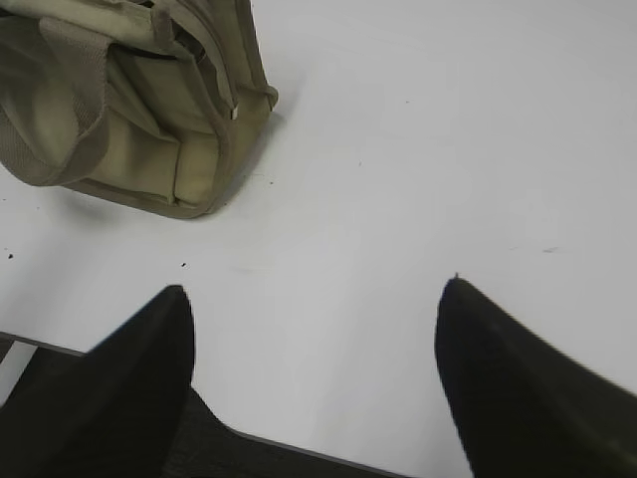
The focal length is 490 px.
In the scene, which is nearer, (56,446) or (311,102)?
(56,446)

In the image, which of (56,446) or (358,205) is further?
(358,205)

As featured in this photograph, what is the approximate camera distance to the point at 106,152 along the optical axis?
1.099 ft

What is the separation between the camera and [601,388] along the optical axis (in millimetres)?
75

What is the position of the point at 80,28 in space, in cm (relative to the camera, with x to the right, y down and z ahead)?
(-14.0, -11.2, 28.7)

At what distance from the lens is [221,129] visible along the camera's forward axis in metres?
0.352

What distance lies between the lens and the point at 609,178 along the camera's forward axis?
42.0cm

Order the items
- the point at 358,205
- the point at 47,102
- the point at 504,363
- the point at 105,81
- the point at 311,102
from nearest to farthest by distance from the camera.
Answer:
the point at 504,363, the point at 105,81, the point at 47,102, the point at 358,205, the point at 311,102

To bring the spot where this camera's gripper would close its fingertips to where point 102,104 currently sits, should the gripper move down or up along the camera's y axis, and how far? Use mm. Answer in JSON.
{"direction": "up", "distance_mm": 98}

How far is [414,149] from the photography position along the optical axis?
0.443 metres

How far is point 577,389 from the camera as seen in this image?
0.243 feet

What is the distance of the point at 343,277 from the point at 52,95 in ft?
0.781

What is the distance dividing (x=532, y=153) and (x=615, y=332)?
167mm

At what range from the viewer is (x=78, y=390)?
2.96 inches

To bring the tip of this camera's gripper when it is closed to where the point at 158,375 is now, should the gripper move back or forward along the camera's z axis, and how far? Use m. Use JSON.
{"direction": "back", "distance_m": 0.024}

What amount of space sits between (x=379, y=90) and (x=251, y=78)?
15.3 centimetres

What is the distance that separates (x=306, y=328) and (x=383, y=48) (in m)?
0.322

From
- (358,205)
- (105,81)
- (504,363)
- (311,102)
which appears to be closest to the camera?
(504,363)

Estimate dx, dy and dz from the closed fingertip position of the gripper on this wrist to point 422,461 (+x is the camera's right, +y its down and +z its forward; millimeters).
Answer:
(63, 121, 178)

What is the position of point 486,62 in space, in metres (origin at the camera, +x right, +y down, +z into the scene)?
(0.170, -0.163, 0.506)

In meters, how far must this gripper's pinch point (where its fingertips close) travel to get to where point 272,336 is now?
0.234

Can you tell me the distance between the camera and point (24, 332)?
0.349m

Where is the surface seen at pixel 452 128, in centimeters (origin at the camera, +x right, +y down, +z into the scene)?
(12.3, -8.6, 45.6)

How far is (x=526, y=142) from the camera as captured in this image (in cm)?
44.5

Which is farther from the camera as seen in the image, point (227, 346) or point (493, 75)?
point (493, 75)

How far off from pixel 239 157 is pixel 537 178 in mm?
255

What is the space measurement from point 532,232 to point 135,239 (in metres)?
0.317
